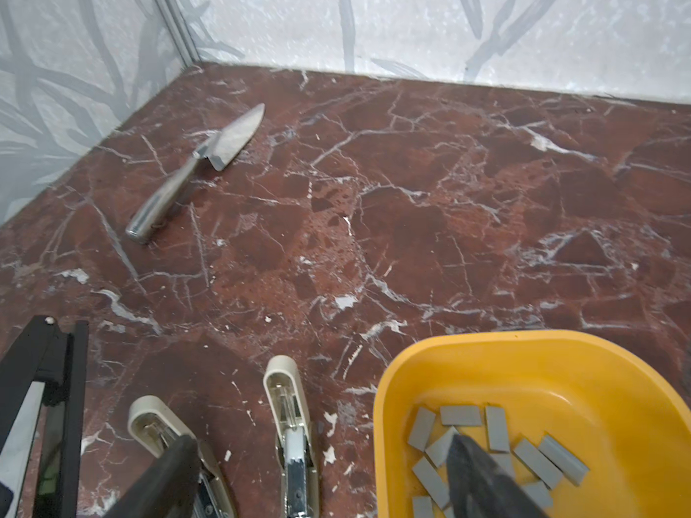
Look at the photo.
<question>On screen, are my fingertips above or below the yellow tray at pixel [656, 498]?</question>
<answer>In the photo, the fingertips are above the yellow tray at pixel [656, 498].</answer>
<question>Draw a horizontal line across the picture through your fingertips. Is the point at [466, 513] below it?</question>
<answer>Yes.</answer>
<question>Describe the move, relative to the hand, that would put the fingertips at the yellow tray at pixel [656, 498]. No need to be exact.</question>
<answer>It's 194 millimetres to the right, 112 millimetres down and 49 millimetres forward.</answer>
